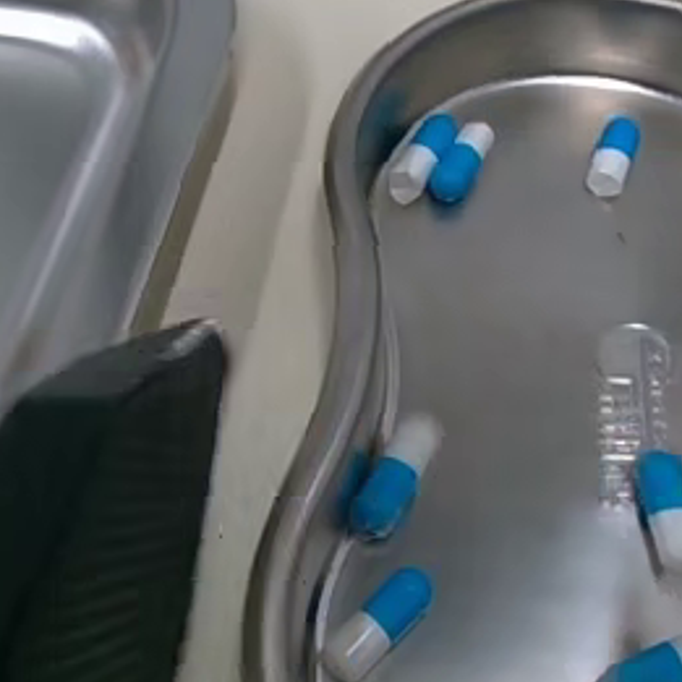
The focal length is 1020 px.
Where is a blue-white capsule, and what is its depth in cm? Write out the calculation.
Pixel: (388, 615)
Opposite edges: (331, 673), (427, 577)
Size in pixels = √((427 - 331)² + (673 - 577)²) = 136 px
Actual size ≈ 1.9 cm
Distance from the camera = focal length · actual size / size in pixels = 1020 · 1.9 / 136 = 14.2 cm
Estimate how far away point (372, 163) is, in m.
0.190
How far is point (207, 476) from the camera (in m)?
0.098
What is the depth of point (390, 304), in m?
0.178
